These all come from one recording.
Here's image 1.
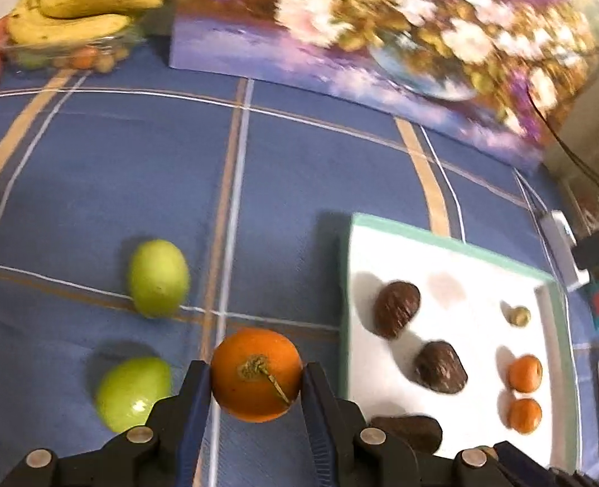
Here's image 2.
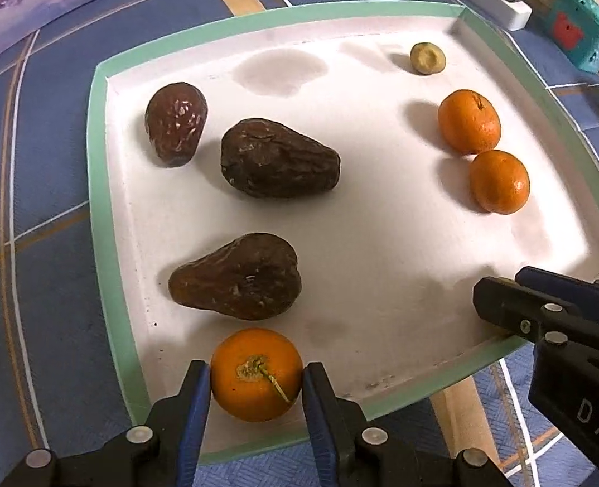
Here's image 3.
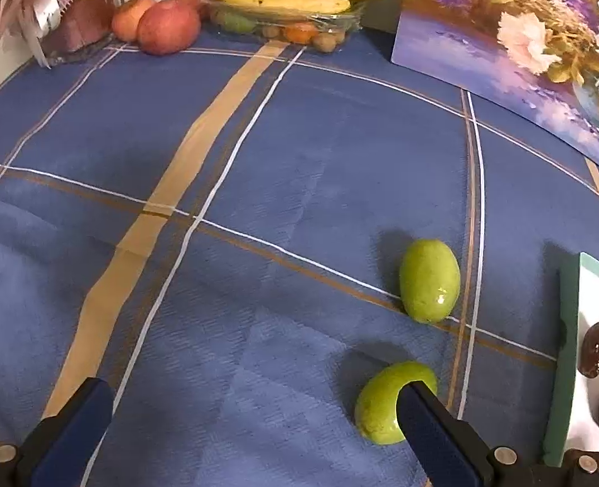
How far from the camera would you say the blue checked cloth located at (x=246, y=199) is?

About 9.3 inches.

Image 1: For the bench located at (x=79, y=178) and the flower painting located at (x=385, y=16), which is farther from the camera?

The flower painting.

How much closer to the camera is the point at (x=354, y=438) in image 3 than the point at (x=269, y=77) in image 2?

1.4 inches.

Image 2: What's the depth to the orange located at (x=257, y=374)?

About 4.3 inches.

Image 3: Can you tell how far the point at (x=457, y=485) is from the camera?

About 2.5 inches.

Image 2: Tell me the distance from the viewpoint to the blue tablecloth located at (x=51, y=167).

About 6.9 inches.

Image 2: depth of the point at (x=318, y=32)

About 8.4 inches.

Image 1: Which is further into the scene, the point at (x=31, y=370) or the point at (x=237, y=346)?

The point at (x=31, y=370).

